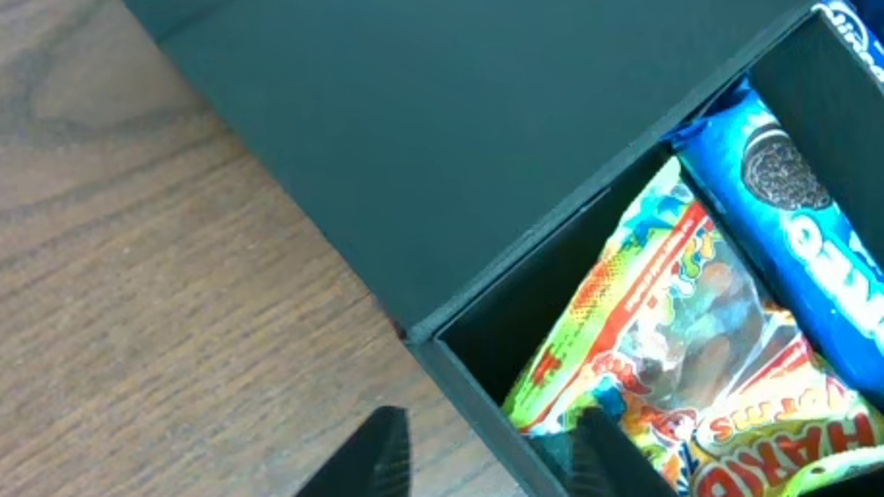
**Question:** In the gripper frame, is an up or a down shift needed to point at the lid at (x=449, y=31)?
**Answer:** up

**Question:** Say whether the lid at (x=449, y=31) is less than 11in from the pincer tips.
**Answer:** yes

